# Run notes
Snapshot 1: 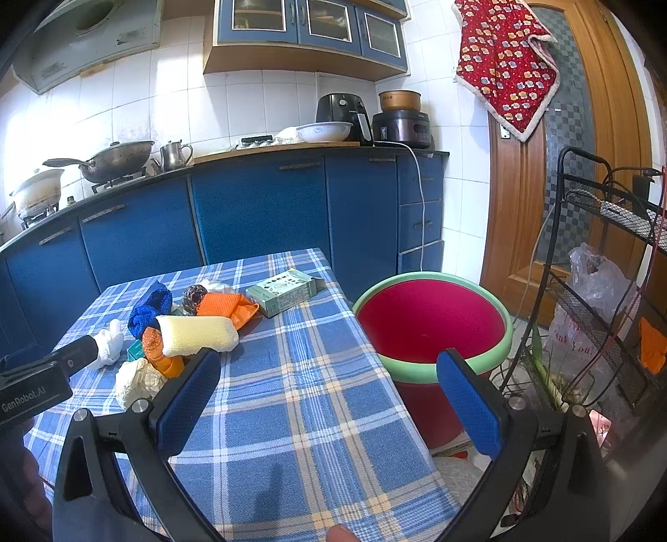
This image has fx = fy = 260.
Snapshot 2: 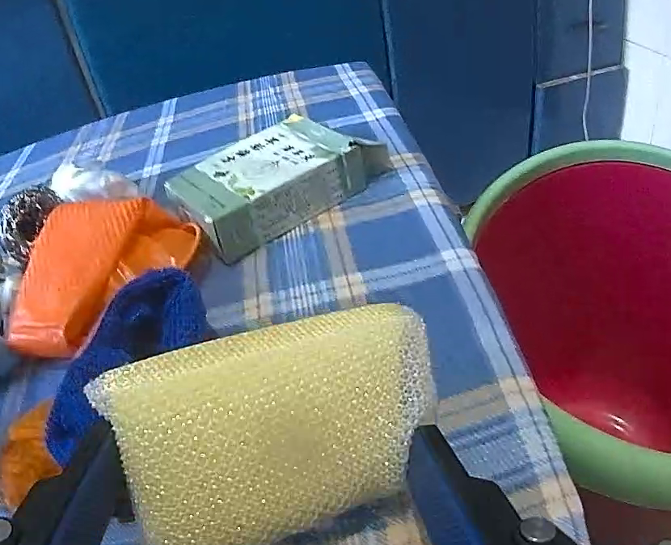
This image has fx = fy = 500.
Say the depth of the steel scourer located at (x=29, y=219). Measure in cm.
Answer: 21.4 centimeters
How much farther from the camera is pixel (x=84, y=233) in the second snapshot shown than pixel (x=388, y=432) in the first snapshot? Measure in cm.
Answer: 3.7 centimeters
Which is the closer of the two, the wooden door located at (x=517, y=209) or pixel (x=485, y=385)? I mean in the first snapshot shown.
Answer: pixel (x=485, y=385)
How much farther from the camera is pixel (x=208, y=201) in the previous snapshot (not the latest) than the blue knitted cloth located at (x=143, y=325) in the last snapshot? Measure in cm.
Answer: 53.8 centimeters
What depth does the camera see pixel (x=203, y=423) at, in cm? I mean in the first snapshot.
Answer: 17.6 centimeters
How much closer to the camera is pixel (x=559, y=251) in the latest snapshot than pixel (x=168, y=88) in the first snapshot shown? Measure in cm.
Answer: 44.3 centimeters
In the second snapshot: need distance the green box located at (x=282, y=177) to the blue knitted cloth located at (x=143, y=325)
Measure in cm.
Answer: 11.1 centimeters
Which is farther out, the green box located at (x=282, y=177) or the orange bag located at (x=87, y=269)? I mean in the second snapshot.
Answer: the green box
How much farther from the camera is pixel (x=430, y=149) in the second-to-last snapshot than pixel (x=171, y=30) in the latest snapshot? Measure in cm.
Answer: 58.6 centimeters
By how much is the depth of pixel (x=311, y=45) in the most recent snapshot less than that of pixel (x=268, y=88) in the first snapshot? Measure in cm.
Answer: 33.9 centimeters
